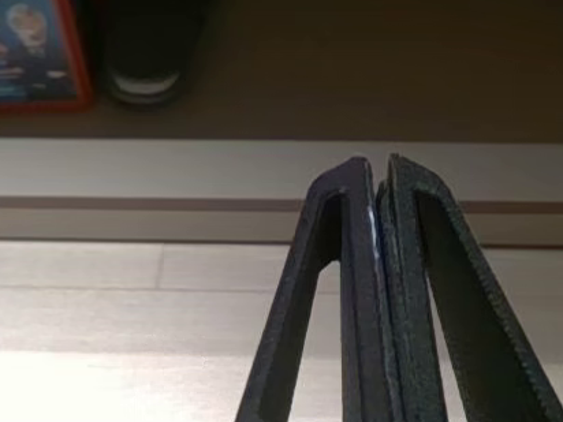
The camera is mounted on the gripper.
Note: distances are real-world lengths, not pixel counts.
The estimated distance from pixel [112, 256] to pixel [254, 111] is 205 mm.
A straight line from pixel [461, 89] to pixel [185, 198] would be 305 mm long.
The depth of pixel [185, 198] is 846 mm.
Pixel [67, 11] lies at a distance from pixel [138, 211] of about 196 mm.
Measured from the camera, pixel [112, 256] is 901 mm away.
